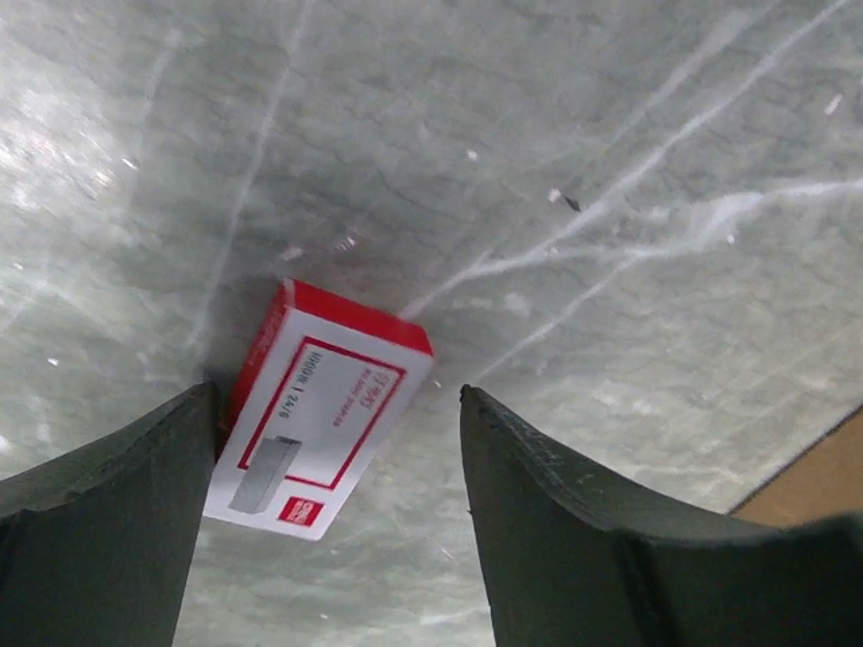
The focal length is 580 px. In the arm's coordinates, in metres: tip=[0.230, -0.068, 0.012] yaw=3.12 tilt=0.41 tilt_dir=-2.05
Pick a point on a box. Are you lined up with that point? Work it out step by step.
Box: pixel (340, 360)
Going straight down, the gripper lands at: (337, 395)
Offset right in the picture ≈ 0.000 m
Offset up in the picture ≈ 0.017 m
Picture right, in the arm's axes = (cos(yaw), sin(yaw)) = (cos(3.12), sin(3.12)) = (-1.000, 0.022)
Picture up, in the arm's axes = (-sin(yaw), cos(yaw)) = (-0.022, -1.000)
Move = offset right · picture right + offset up · picture up = 0.000 · (-1.000, 0.022) + 0.017 · (-0.022, -1.000) = (0.000, -0.017) m
Target = tip + move = (0.230, -0.068) + (0.000, -0.017) = (0.230, -0.085) m
Distance to move = √(0.000² + (-0.017)²) = 0.017 m
Lined up (within 0.02 m)? 0.017 < 0.02, so yes
